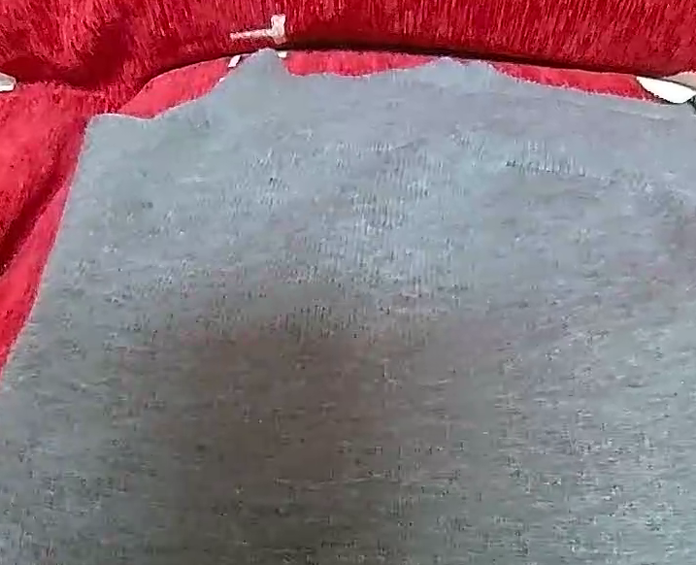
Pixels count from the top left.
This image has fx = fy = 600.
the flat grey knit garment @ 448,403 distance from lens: 13.6 centimetres.
